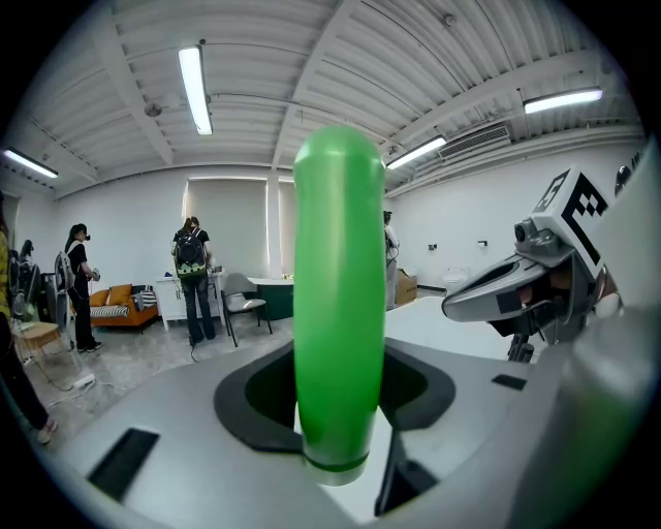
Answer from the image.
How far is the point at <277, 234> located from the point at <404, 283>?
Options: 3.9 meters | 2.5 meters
2.5 meters
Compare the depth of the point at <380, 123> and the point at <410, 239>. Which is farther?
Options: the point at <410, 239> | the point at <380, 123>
the point at <410, 239>
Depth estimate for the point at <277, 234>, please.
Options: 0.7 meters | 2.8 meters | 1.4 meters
2.8 meters
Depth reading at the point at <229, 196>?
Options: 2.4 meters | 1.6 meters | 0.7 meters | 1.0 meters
2.4 meters
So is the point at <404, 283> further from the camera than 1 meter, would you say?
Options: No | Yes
Yes
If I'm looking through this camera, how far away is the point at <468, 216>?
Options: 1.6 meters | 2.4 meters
2.4 meters
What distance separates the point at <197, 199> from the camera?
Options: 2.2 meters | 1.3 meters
2.2 meters
